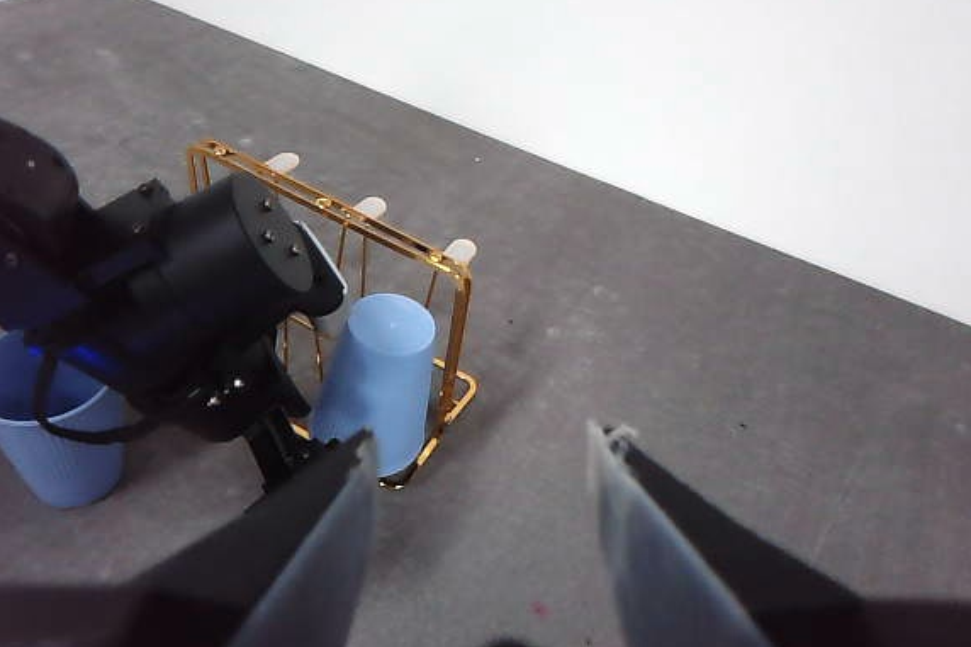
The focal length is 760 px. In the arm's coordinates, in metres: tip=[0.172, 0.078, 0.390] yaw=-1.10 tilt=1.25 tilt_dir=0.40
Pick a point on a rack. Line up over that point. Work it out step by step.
Rack: pixel (369, 235)
Going straight down, the gripper lands: below the picture
Error right in the picture ≈ -0.044 m
Error up in the picture ≈ 0.321 m
Picture right, in the arm's axes = (cos(yaw), sin(yaw)) = (cos(-1.10), sin(-1.10)) = (0.454, -0.891)
Picture up, in the arm's axes = (-sin(yaw), cos(yaw)) = (0.891, 0.454)
Move = error right * picture right + error up * picture up = -0.044 * (0.454, -0.891) + 0.321 * (0.891, 0.454) = (0.266, 0.185) m
New position = tip + move = (0.172, 0.078) + (0.266, 0.185) = (0.438, 0.263) m
Length of the move = sqrt(0.266^2 + 0.185^2) = 0.324 m
Lined up already (within 0.02 m)? 0.324 >= 0.02, so no
